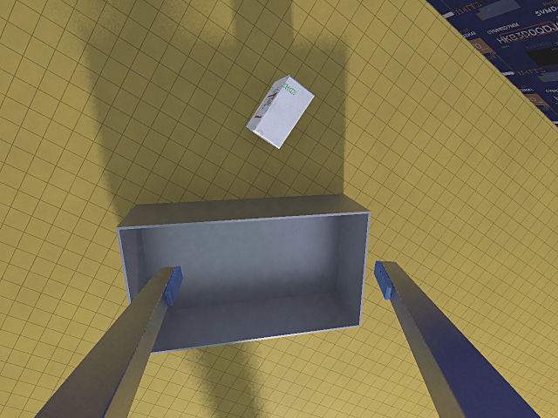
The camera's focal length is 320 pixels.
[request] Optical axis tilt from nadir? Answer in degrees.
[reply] 20
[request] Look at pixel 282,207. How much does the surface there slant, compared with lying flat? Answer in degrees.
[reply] 90
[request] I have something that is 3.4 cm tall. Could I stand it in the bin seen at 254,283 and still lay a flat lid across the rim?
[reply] yep
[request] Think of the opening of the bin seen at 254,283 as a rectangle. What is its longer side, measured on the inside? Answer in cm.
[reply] 19.5
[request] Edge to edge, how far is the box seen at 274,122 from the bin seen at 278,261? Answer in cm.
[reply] 5.3
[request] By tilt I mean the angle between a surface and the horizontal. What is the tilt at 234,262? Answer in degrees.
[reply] 0
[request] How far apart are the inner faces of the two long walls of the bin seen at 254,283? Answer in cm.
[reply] 11.0
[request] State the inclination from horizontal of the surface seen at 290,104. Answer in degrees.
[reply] 0
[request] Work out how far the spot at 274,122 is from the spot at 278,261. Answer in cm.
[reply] 15.3
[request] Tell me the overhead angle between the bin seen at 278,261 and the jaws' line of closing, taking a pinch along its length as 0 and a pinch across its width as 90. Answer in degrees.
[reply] 1
